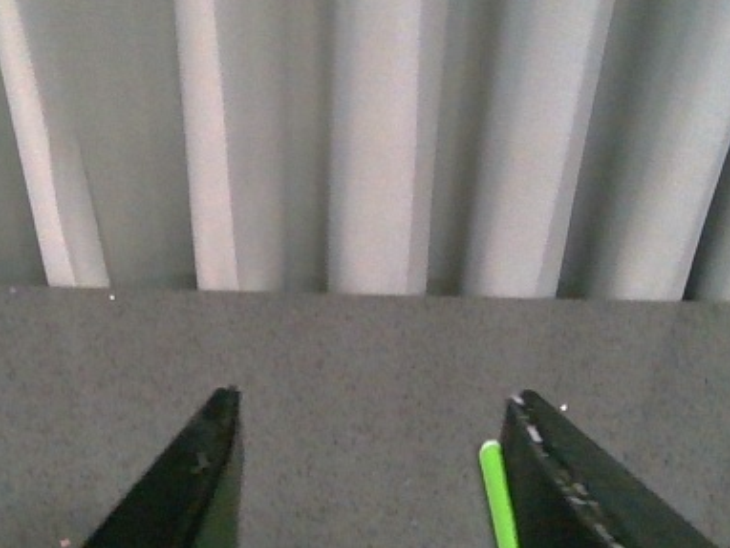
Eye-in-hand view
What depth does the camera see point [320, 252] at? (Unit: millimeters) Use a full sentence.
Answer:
Point [320, 252] is at a depth of 626 millimeters.
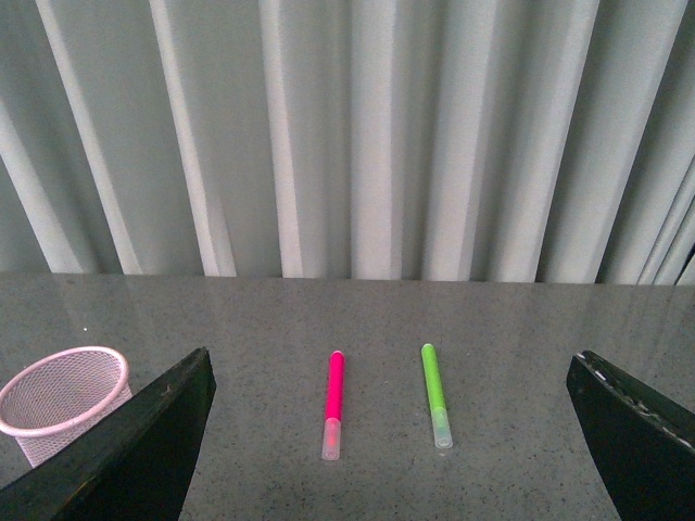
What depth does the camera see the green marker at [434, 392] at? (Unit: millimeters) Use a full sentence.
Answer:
The green marker at [434, 392] is at a depth of 436 millimeters.
